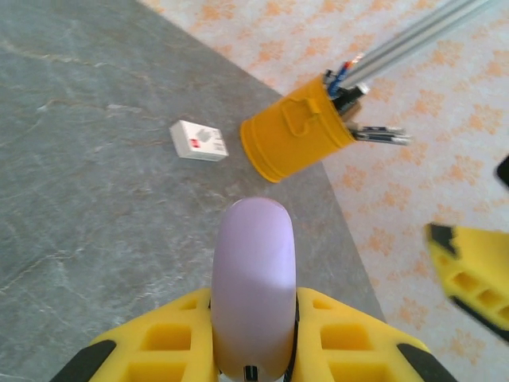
Seen from the camera, the yellow pencil cup lies at a depth of 34.2 cm.
A grasp on the yellow pencil cup requires a jaw opening of about 11.4 cm.
